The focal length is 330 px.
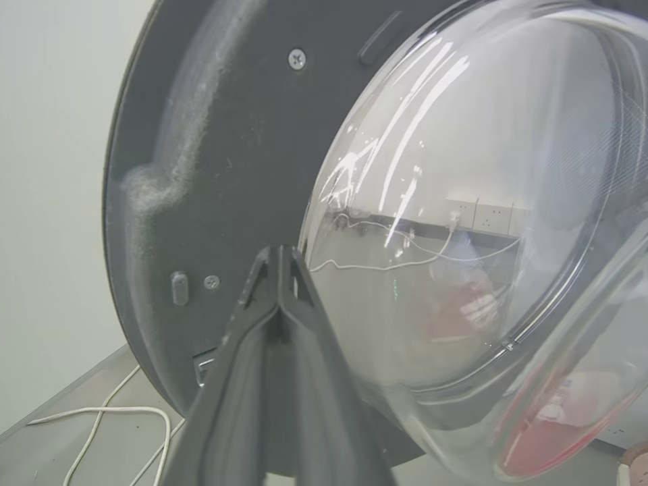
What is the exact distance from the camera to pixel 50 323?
0.655 m

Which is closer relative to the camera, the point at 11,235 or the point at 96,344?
the point at 11,235

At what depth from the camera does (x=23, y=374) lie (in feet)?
2.126

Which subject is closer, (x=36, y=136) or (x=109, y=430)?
(x=36, y=136)

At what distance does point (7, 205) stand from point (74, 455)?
56.5cm

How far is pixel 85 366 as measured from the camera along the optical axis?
0.747 m

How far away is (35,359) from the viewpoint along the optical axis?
0.658 metres

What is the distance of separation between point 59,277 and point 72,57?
42.6 cm

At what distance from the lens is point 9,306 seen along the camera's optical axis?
58.4cm

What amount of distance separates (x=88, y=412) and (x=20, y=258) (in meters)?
0.443

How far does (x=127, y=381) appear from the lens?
0.831m

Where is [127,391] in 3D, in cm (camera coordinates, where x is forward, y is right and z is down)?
(80.0, -49.9, 38.0)

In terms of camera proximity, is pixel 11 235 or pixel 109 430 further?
pixel 109 430

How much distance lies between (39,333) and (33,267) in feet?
0.518

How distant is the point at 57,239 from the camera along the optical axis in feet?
1.971

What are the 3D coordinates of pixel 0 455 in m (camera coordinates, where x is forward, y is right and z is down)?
(0.691, -0.767, 0.511)

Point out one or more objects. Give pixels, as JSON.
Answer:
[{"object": "white cable", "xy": [100, 410]}, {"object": "glass bowl", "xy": [472, 202]}]

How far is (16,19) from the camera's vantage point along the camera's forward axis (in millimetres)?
436
